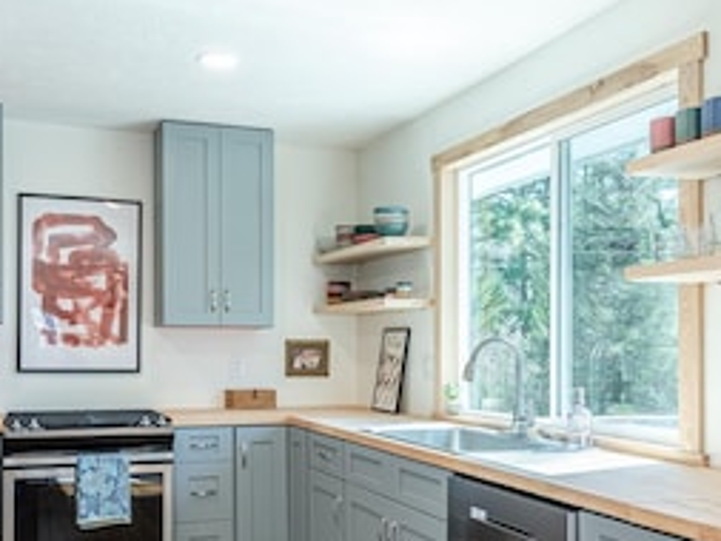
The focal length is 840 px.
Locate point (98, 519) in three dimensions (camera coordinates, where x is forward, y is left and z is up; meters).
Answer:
(3.62, 1.17, -1.11)

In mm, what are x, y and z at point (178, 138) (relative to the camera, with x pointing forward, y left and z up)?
(4306, 953, 676)

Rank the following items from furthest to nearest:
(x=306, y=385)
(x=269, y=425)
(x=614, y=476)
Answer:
(x=306, y=385), (x=269, y=425), (x=614, y=476)

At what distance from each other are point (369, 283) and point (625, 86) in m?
2.28

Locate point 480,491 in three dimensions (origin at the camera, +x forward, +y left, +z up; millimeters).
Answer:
(2499, -347, -659)

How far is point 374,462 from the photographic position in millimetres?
3221

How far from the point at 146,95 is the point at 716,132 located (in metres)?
2.55

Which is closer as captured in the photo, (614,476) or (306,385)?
(614,476)

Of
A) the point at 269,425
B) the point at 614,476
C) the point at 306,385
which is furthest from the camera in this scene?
the point at 306,385

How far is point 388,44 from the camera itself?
129 inches

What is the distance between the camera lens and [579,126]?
128 inches

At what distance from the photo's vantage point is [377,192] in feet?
15.8

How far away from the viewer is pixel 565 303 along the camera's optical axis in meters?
3.36

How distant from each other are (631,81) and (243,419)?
2.35 m

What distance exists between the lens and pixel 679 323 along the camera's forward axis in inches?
104

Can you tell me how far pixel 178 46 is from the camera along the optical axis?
3.24m

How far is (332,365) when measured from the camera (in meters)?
4.91

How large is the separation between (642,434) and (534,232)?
103 centimetres

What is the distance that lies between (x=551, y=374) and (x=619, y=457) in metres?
0.69

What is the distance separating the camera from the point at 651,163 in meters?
2.42

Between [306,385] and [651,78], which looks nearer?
[651,78]

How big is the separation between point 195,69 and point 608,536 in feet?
8.08

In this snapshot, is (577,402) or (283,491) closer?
(577,402)
